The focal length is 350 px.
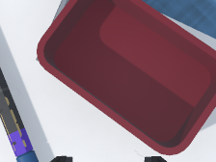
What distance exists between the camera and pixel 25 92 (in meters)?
0.211

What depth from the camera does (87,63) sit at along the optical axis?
20.7cm

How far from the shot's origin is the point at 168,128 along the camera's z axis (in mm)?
203

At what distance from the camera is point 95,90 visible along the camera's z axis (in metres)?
0.206

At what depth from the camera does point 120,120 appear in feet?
0.577

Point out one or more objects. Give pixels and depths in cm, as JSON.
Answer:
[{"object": "tray", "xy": [135, 64], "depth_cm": 20.6}]
